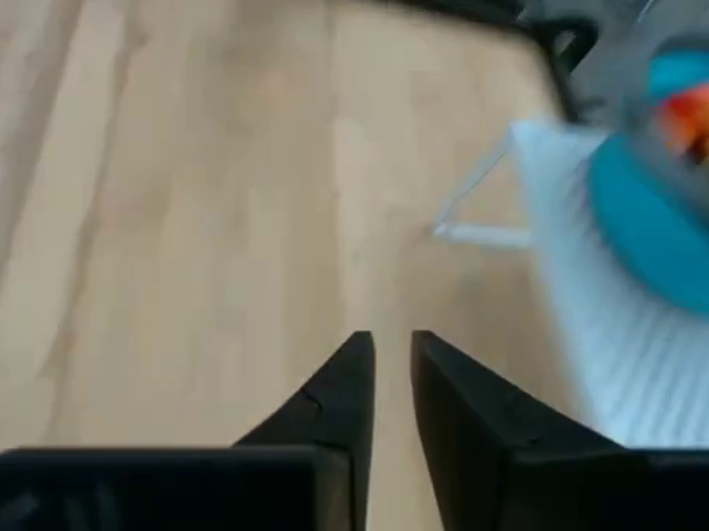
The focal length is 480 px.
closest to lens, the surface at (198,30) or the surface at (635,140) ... The surface at (635,140)
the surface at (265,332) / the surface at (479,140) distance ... 330 millimetres
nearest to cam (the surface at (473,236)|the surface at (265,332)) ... The surface at (265,332)
